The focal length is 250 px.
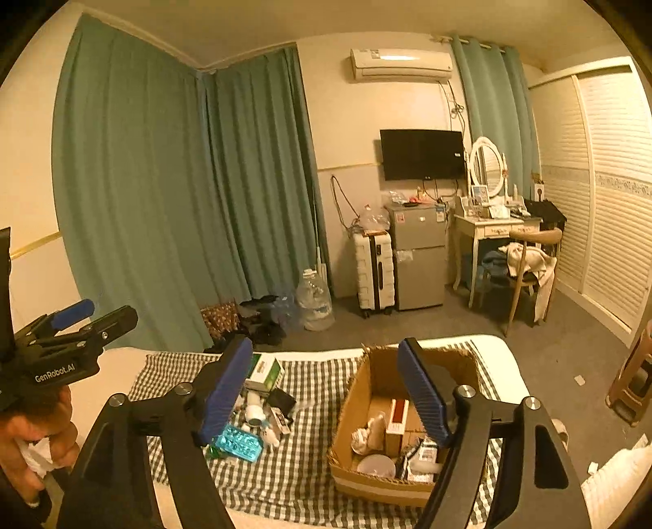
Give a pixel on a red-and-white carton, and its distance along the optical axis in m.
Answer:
[396, 423], 0.358 m

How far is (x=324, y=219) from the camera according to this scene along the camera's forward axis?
2.108 m

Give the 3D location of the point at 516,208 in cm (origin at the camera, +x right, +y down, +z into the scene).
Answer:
(159.5, -53.9, 161.7)

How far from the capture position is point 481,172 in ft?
5.663

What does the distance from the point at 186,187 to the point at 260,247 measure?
2.931 feet

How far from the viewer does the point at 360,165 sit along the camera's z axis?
1.919 m

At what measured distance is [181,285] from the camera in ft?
4.823

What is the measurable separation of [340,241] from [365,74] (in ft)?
4.860

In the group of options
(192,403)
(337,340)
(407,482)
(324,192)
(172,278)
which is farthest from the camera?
(324,192)

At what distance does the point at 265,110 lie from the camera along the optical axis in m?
1.829

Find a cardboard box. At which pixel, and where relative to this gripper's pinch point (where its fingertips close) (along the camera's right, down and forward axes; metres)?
(359,391), offset (0.063, 0.187, 0.310)

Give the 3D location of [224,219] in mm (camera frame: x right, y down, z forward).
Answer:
(-914, -489, 2135)

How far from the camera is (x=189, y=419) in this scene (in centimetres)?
6.7

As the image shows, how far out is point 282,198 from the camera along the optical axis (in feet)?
6.912

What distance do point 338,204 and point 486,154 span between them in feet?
4.620

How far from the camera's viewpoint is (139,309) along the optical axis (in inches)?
42.14

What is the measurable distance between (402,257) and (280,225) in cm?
109.6

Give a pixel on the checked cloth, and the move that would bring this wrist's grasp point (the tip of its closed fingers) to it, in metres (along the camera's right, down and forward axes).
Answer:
(310, 460), offset (-0.031, 0.341, 0.276)

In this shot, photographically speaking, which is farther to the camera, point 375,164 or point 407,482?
point 375,164

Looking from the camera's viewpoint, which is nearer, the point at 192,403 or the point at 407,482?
the point at 192,403
